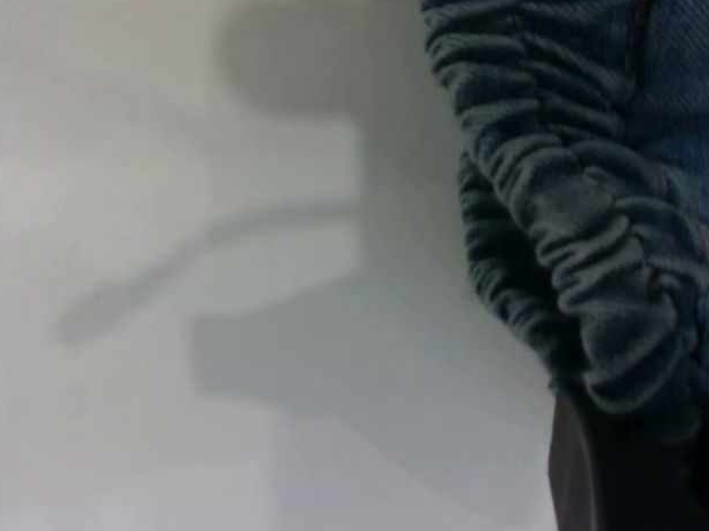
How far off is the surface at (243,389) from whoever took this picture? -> About 277 mm.
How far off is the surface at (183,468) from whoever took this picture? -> About 279 mm.
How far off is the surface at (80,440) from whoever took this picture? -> About 277 mm.
